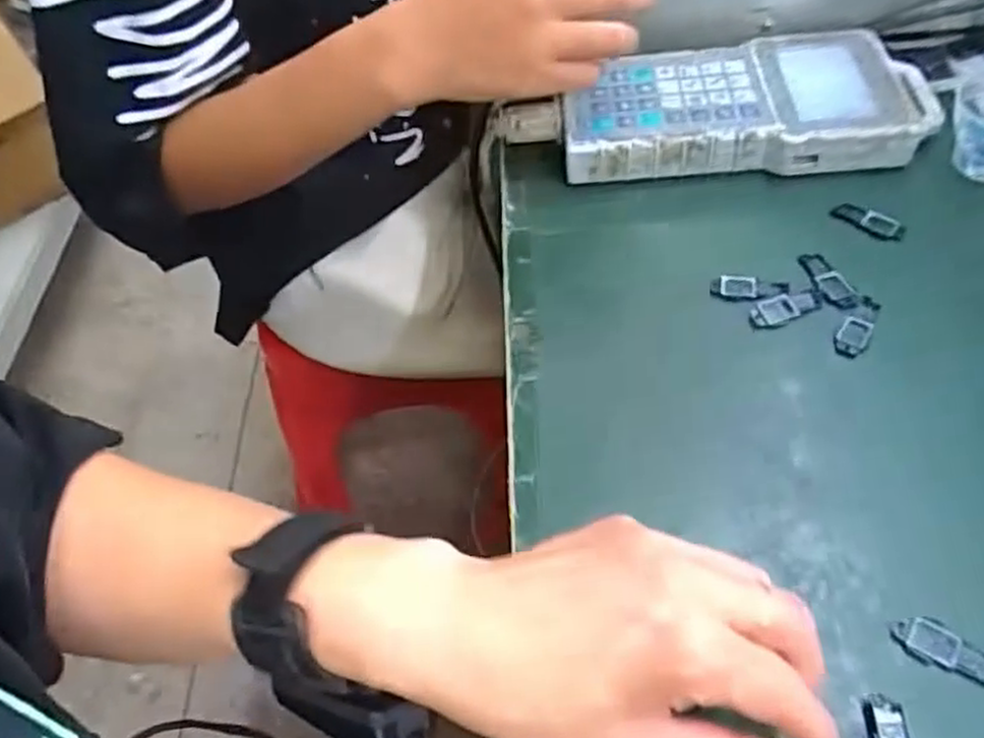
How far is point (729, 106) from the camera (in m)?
0.480
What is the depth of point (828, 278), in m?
0.422
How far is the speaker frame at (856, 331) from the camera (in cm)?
40.3
